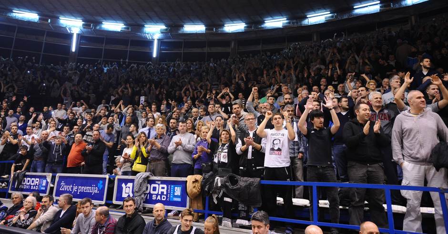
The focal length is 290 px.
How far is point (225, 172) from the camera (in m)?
4.965
